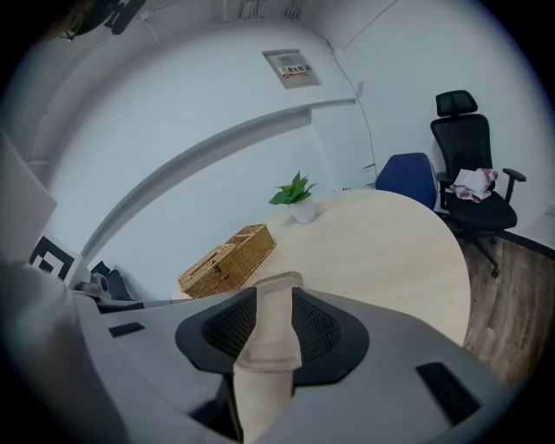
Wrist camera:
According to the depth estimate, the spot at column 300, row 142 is 110.9cm from the camera.
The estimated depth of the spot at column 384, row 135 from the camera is 95.0cm.
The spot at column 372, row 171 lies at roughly 121.1cm from the camera.
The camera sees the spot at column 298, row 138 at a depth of 109.6cm.
